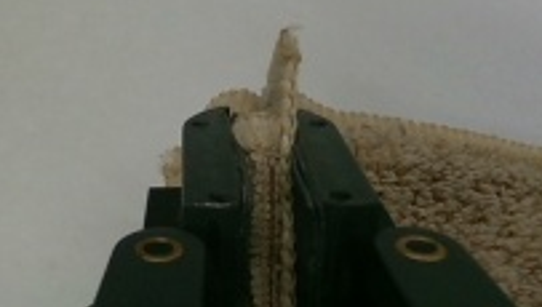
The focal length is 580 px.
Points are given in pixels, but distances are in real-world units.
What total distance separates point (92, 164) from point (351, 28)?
93 millimetres

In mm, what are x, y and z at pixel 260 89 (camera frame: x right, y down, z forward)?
(-4, -20, 179)

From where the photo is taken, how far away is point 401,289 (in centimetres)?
6.5

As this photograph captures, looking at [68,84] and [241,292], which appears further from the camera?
[68,84]

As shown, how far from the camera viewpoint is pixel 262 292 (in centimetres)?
9.1

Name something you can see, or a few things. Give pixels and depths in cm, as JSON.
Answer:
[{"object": "towel", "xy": [505, 209], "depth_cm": 15.5}]

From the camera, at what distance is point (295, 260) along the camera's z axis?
0.088 metres

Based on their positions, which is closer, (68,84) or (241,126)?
(241,126)

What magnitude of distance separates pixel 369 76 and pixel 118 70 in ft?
0.259

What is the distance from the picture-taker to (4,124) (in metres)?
0.171

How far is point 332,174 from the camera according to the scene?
3.31 inches

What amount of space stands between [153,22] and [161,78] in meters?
0.023

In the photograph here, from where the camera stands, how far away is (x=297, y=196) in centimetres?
8.6

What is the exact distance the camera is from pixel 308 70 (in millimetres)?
183

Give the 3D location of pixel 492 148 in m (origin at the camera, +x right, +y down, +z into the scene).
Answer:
(0.061, -0.002, 0.170)

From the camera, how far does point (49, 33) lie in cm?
18.7

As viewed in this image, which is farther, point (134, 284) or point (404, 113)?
point (404, 113)

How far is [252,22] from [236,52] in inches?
0.52
